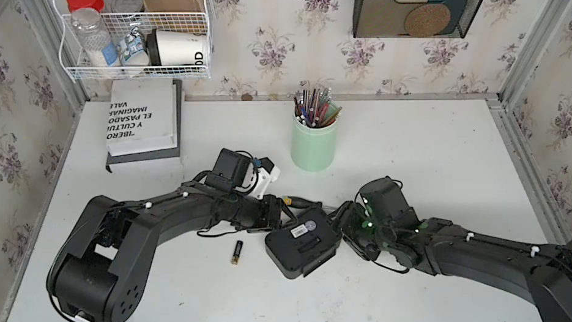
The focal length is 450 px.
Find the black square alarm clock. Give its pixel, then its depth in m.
(298, 248), 0.910 m
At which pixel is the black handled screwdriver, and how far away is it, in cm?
(297, 201), 99.8 cm
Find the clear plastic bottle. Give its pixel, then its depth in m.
(91, 32), 0.874 m
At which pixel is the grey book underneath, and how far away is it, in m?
(152, 155), 1.056 m
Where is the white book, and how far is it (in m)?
(142, 117), 1.074 m
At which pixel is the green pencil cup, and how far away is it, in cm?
(314, 148), 106.5 cm
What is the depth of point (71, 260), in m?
0.510
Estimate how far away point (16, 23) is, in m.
0.995
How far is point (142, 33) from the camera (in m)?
0.962
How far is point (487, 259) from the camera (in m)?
0.553
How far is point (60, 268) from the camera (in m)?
0.504
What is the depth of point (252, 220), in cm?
84.3
